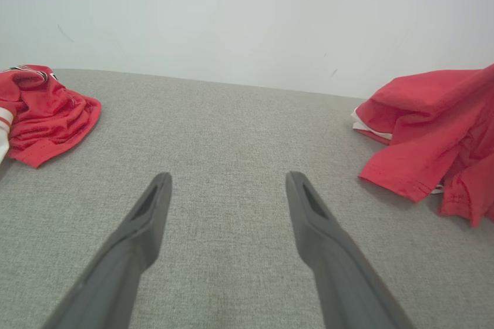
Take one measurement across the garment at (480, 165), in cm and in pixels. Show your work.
Real span ≈ 15.2 cm
Edge pixels: (460, 70), (492, 221)
Span in pixels = √((492 − 460)² + (221 − 70)²) = 154 px
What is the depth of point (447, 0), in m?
0.58
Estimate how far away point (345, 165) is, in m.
0.30
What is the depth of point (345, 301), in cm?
6.4
